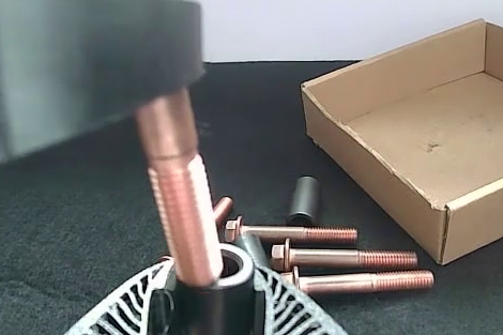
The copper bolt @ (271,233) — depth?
Around 0.277 m.

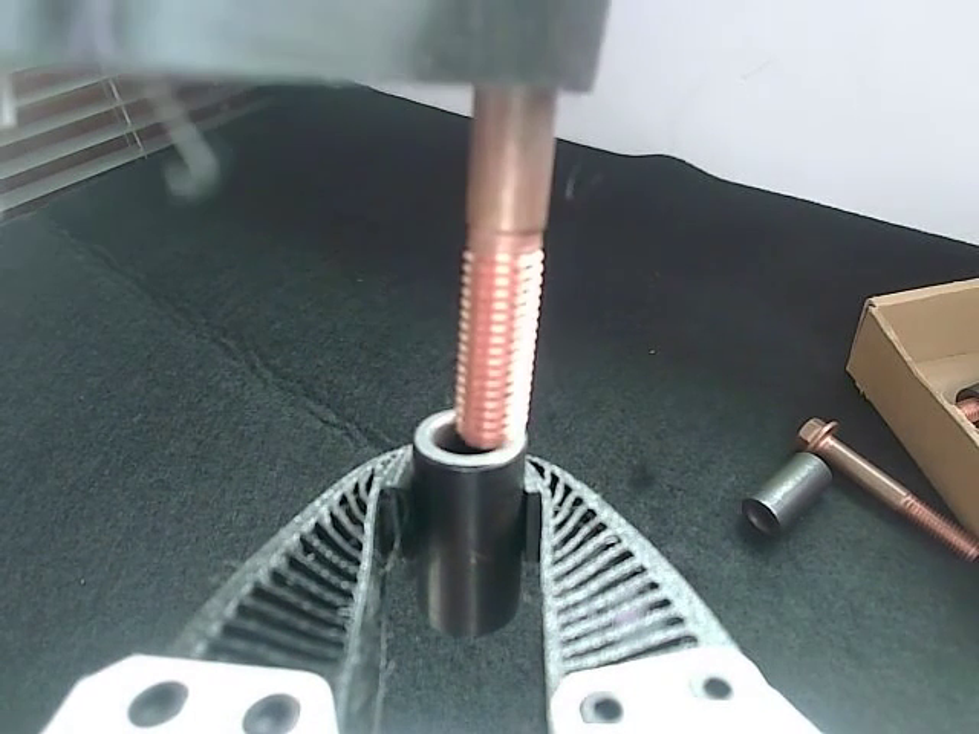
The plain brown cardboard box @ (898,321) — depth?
Around 0.305 m.

